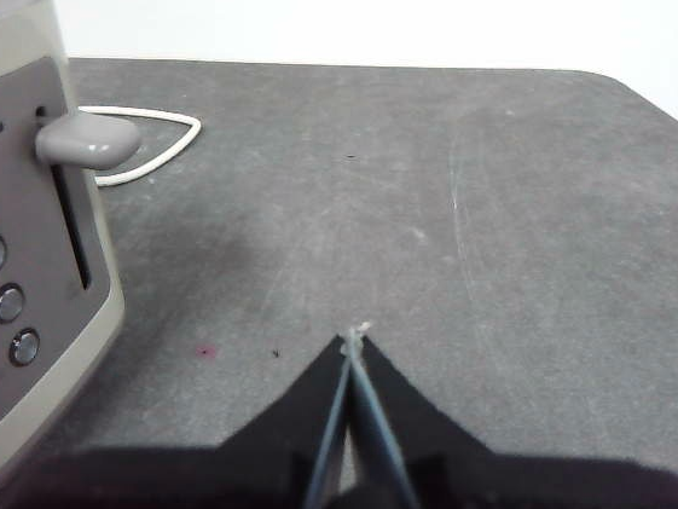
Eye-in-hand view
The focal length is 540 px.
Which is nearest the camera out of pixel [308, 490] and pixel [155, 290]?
pixel [308, 490]
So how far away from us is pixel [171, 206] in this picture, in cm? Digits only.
41.2
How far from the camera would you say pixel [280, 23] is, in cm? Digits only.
69.9
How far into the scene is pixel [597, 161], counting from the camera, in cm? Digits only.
50.0
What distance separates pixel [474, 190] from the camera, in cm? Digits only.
44.9
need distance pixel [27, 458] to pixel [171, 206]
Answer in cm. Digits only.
22.3
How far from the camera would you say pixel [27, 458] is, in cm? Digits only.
22.1
